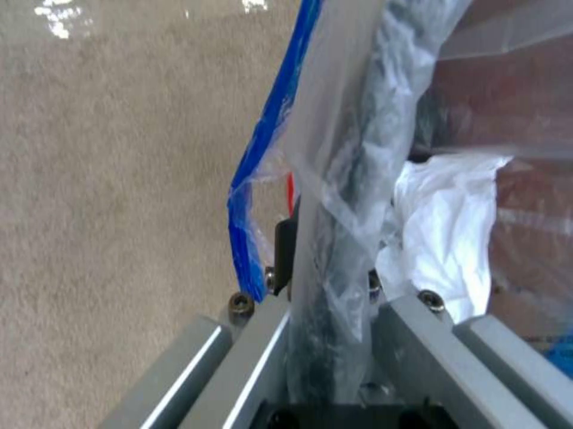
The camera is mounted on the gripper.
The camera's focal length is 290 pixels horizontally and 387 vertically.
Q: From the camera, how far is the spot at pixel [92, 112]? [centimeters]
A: 37 centimeters or so.
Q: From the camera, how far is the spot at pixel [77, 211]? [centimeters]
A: 37 centimeters or so.
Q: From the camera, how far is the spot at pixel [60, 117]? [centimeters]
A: 37 centimeters or so.
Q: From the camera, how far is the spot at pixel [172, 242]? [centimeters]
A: 40 centimeters or so.
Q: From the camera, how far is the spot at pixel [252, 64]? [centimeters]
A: 42 centimeters or so.
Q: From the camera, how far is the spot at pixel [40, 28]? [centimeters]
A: 36 centimeters or so.
